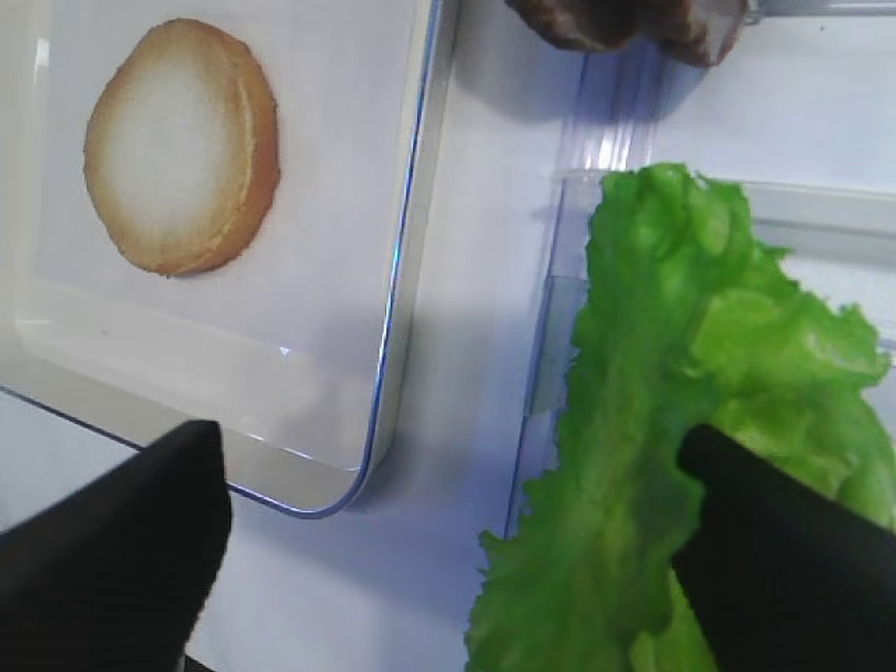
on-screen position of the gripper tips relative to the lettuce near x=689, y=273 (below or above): below
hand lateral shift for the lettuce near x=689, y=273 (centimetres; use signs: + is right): 3.9
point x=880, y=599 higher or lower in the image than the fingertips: lower
